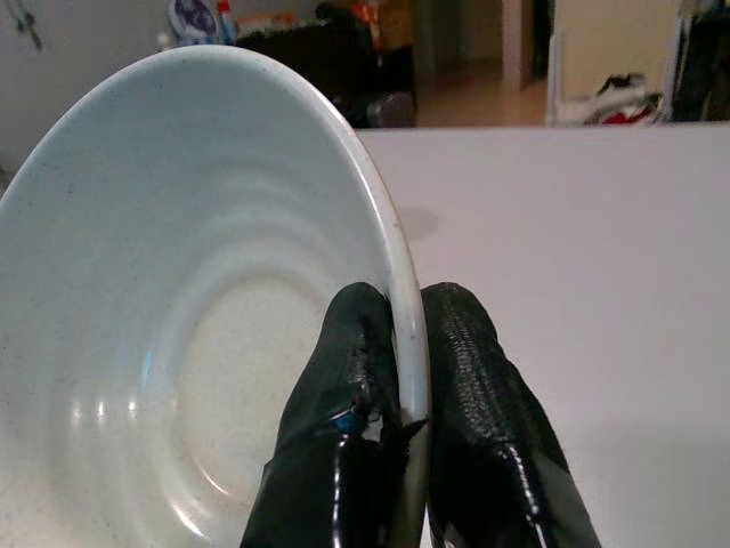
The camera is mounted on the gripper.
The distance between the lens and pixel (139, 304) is fifteen centimetres.
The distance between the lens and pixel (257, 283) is fourteen centimetres.
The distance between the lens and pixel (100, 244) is fifteen centimetres.
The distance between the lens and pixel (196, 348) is fifteen centimetres.
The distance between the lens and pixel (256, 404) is thirteen centimetres.
